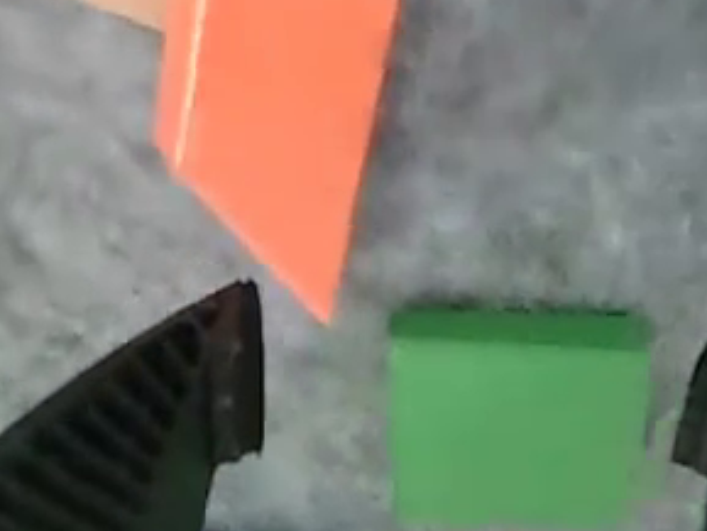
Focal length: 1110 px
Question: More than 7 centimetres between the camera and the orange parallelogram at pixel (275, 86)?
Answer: yes

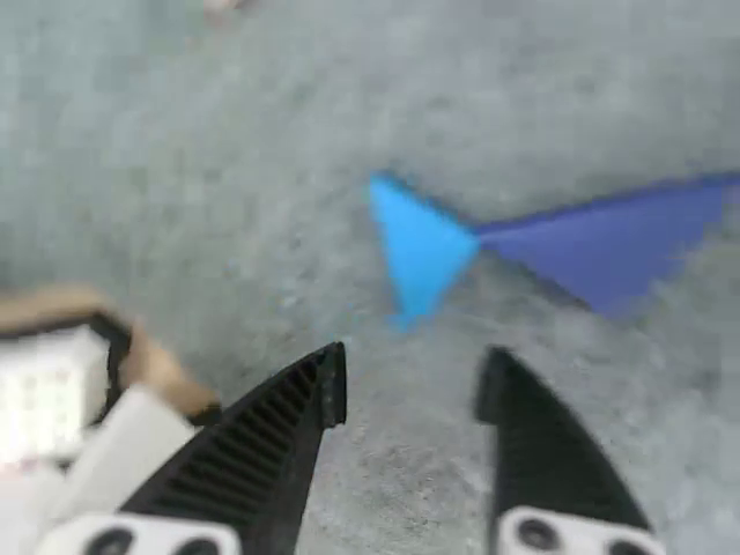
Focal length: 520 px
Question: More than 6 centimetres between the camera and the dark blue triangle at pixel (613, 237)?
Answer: yes

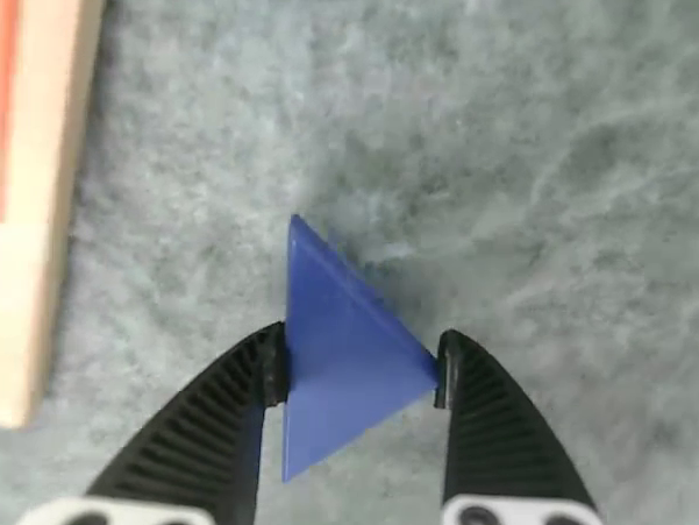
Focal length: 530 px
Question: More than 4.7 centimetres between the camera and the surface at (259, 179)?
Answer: yes

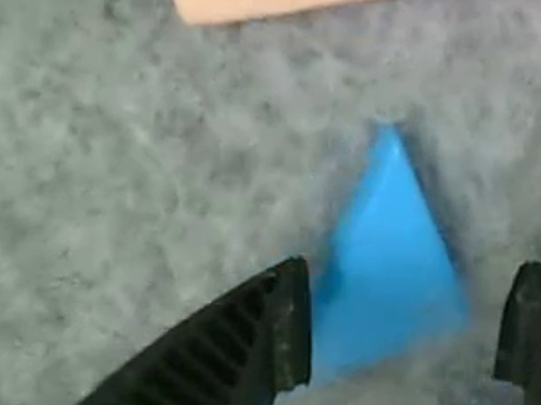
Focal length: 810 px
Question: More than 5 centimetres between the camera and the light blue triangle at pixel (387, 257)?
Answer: yes

